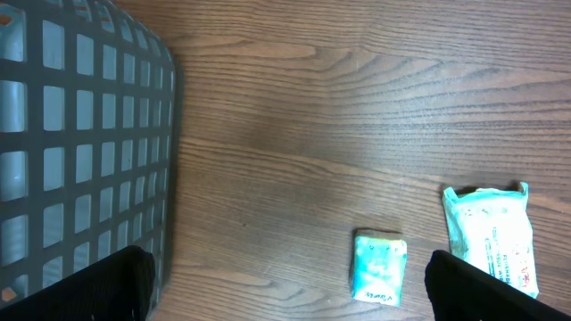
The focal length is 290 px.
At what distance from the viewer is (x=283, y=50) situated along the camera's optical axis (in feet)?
1.06

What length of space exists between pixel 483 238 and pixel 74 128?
1.184ft

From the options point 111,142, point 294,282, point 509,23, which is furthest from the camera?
point 294,282

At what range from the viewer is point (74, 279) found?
0.07 metres

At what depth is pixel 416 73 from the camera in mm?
303

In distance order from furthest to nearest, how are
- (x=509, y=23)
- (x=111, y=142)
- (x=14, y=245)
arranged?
1. (x=509, y=23)
2. (x=111, y=142)
3. (x=14, y=245)

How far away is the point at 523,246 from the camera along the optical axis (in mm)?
278

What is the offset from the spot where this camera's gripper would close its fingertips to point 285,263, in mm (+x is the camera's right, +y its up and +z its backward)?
(-1, -92, -260)

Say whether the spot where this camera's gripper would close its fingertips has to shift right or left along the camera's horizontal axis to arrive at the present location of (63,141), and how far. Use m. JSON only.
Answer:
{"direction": "left", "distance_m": 0.137}

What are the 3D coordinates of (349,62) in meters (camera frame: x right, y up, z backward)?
(0.068, 0.107, -0.314)

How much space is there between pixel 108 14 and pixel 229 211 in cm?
23.5

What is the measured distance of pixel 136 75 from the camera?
0.788ft

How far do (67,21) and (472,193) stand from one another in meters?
0.36

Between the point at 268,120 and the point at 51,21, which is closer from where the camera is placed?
the point at 51,21

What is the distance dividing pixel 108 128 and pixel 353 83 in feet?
0.78

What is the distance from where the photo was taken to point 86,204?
0.671ft

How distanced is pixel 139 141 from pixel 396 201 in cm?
27.0

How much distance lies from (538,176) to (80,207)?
413 millimetres

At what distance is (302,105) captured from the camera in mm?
328

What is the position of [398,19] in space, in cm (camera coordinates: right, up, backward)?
(11.7, 14.8, -30.0)

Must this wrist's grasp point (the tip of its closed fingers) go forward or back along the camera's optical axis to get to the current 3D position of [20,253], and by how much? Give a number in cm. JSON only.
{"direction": "forward", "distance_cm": 6.5}

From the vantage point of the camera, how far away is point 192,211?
0.37 meters

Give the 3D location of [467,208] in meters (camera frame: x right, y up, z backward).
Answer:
(0.183, -0.047, -0.289)

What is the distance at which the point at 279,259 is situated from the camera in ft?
1.17

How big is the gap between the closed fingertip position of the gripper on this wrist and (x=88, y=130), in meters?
0.18

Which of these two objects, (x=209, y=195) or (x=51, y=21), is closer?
(x=51, y=21)
